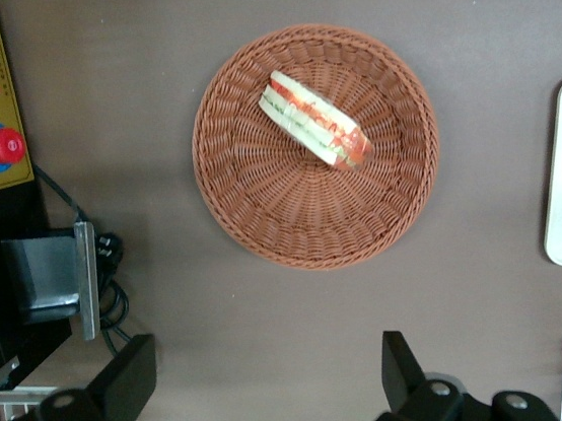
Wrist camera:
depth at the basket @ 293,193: 521 millimeters
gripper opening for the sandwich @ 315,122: 52 millimeters
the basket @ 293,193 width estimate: 290 millimeters
